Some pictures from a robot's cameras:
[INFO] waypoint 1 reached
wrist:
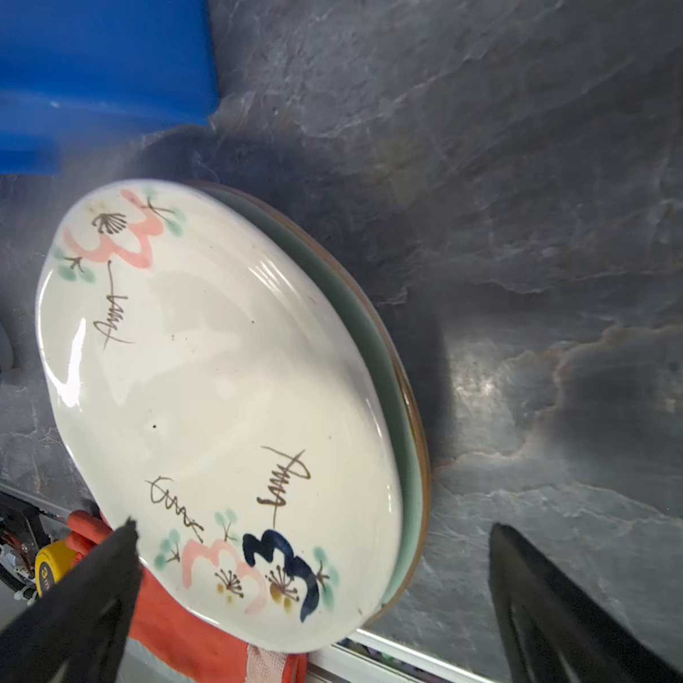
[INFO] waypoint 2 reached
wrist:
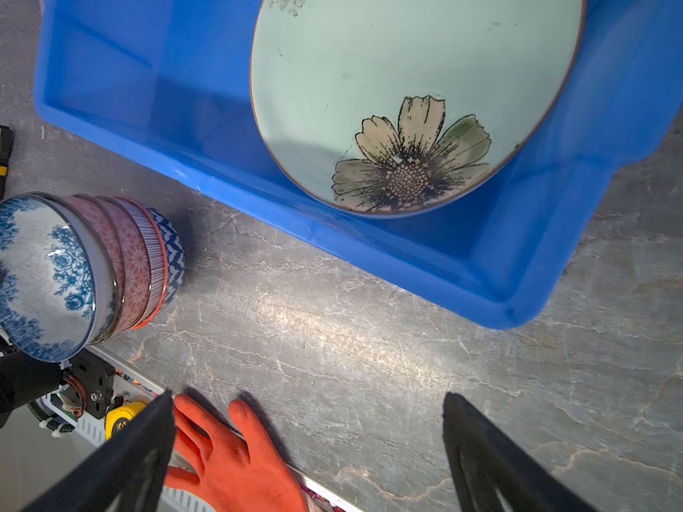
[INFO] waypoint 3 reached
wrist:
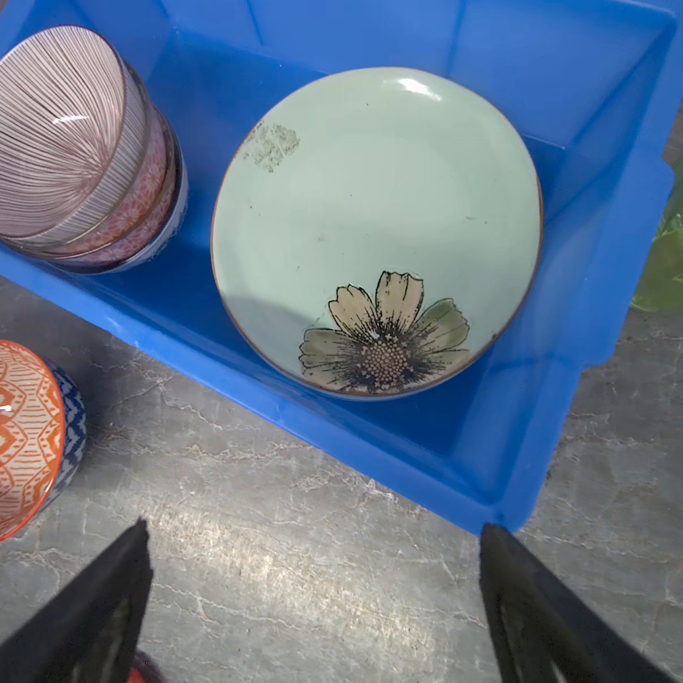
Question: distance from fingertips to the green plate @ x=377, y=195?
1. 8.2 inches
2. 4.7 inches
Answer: 1

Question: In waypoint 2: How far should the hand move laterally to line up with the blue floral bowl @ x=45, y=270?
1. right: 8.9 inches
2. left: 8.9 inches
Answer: 2

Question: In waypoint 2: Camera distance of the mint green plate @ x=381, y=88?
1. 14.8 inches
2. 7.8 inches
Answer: 2

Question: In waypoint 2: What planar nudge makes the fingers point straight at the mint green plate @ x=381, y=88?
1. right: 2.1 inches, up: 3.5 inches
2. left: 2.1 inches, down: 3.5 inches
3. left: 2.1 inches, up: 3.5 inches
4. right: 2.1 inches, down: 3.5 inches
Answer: 1

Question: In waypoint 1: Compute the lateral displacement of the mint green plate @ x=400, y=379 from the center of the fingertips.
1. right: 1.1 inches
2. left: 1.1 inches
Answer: 1

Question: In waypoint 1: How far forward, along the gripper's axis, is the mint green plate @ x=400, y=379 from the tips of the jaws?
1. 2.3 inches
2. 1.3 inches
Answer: 2

